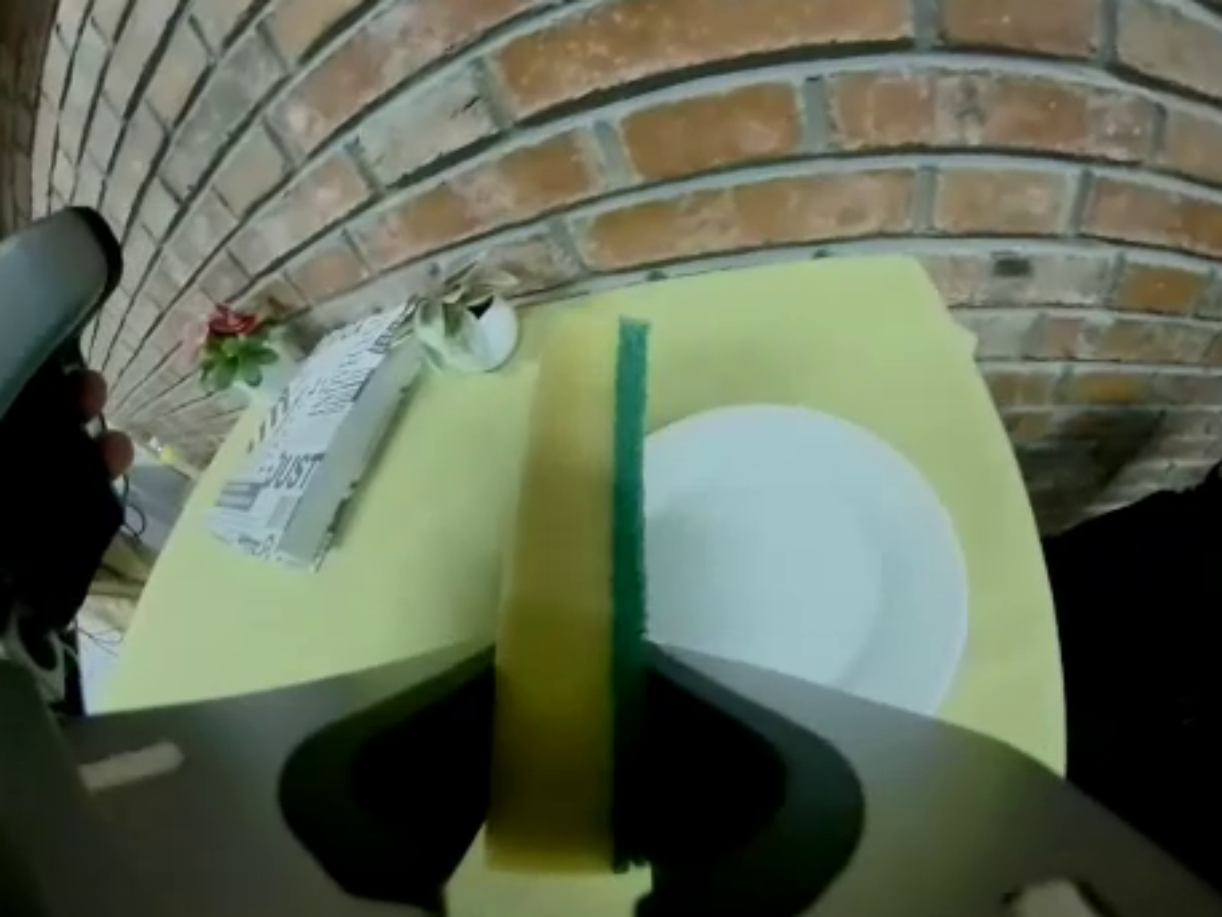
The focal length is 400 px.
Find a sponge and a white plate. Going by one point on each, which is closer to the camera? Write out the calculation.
Sponge: pixel (572, 615), depth: about 9.0 cm
White plate: pixel (805, 551), depth: about 14.5 cm
Depths: 9.0 < 14.5
Closer: sponge
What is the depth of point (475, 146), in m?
0.228
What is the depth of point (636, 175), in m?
0.227
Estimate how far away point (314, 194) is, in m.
0.272
